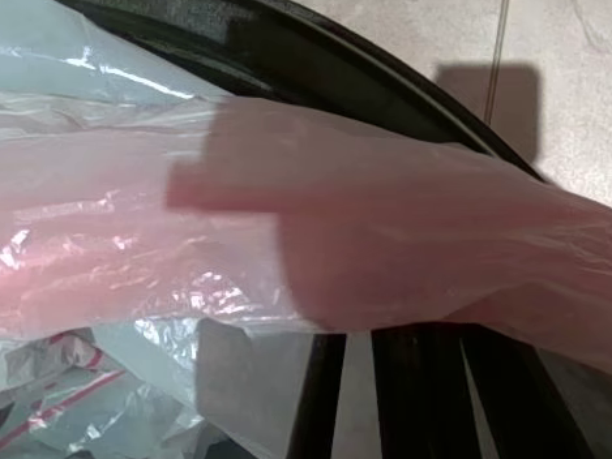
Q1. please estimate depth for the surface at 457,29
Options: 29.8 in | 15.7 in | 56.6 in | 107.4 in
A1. 15.7 in

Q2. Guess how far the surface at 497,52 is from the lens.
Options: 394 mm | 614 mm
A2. 394 mm

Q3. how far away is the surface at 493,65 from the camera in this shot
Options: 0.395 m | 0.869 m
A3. 0.395 m

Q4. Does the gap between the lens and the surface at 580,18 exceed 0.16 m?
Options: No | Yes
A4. Yes

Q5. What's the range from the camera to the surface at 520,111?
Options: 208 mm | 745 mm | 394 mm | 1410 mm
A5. 394 mm

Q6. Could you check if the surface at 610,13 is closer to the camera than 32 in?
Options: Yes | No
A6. Yes

